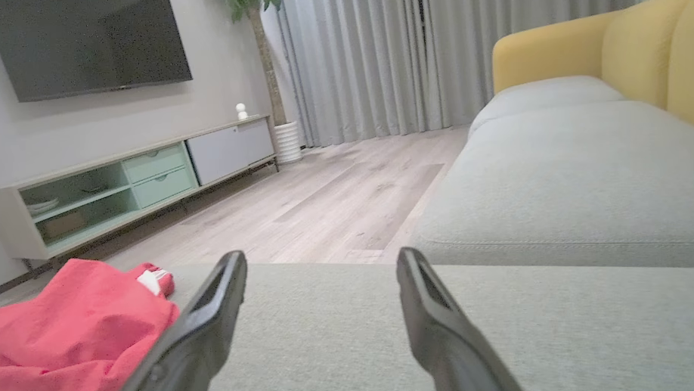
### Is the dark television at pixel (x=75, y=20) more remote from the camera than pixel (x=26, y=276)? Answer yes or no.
Yes

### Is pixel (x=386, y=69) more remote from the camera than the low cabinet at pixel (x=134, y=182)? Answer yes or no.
Yes

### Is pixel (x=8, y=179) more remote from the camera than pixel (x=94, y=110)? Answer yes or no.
No

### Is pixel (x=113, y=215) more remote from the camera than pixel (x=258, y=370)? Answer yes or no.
Yes

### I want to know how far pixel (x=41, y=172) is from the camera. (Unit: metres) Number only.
1.88

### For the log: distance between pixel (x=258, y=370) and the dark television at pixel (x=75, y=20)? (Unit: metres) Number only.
2.53

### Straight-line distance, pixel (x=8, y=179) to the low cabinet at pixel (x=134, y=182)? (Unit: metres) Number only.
0.59

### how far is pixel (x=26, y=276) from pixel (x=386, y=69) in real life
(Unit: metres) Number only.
3.24

